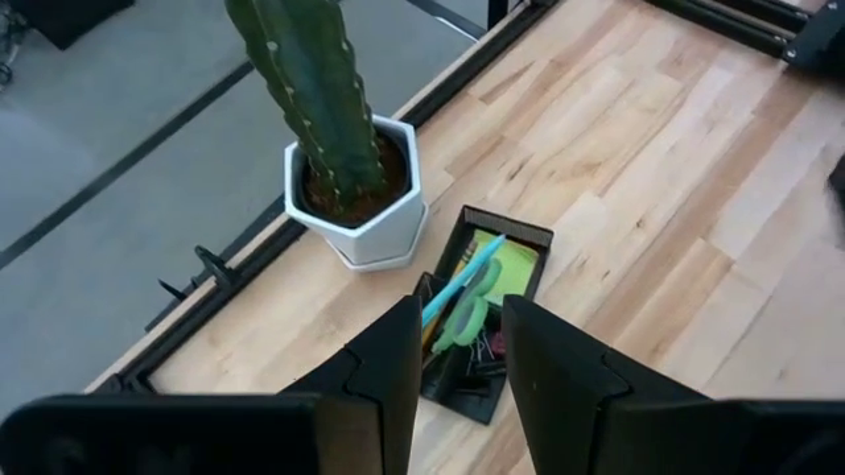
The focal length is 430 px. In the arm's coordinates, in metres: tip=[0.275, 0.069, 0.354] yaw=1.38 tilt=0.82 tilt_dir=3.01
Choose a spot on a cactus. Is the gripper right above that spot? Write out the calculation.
Cactus: at (300, 52)
Where the gripper would land: (463, 421)
Offset right in the picture ≈ -0.094 m
Offset up in the picture ≈ 0.197 m
Picture right, in the arm's axes = (cos(yaw), sin(yaw)) = (cos(1.38), sin(1.38)) = (0.190, 0.982)
Picture up, in the arm's axes = (-sin(yaw), cos(yaw)) = (-0.982, 0.190)
Move = offset right × picture right + offset up × picture up = -0.094 × (0.190, 0.982) + 0.197 × (-0.982, 0.190) = (-0.211, -0.055) m
Target = tip + move = (0.275, 0.069) + (-0.211, -0.055) = (0.064, 0.014) m
Distance to move = √((-0.211)² + (-0.055)²) = 0.218 m
Lined up (within 0.02 m)? 0.218 ≥ 0.02, so no
